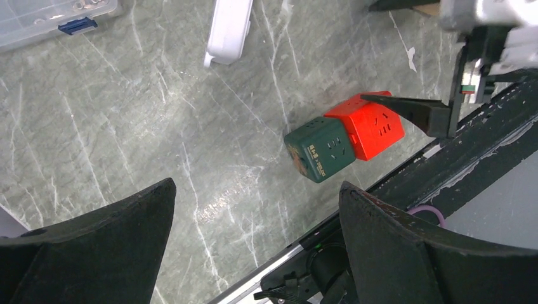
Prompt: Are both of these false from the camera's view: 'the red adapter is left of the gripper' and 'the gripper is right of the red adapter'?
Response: yes

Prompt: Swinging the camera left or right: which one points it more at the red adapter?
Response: right

